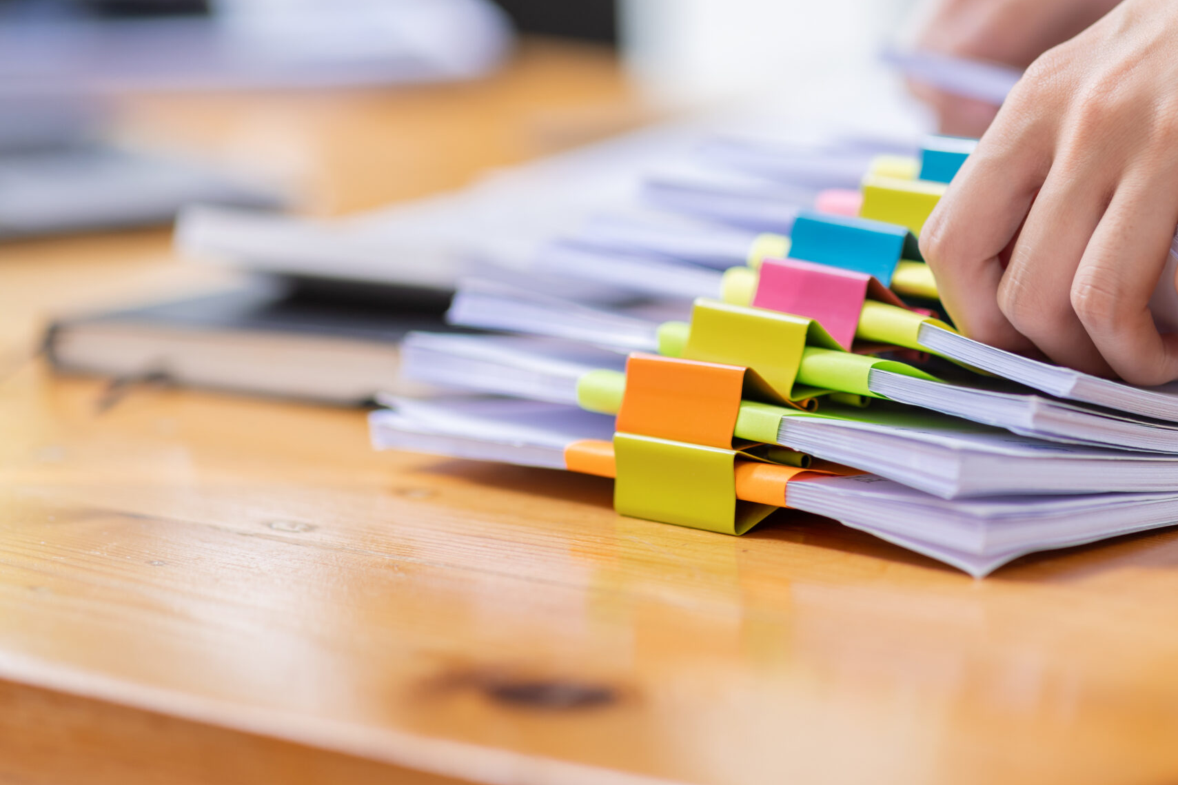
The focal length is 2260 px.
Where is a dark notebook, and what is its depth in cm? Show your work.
Position in the image: (249, 342)
Endpoints: (48, 342), (458, 328)
Apparent size = √((458 - 48)² + (342 - 328)²) = 410 px
True size ≈ 12.0 cm
Distance = focal length × true size / apparent size = 2260 × 12.0 / 410 = 66.1 cm
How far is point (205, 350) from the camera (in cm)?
65.8
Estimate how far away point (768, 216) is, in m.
0.602
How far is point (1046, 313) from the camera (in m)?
0.498
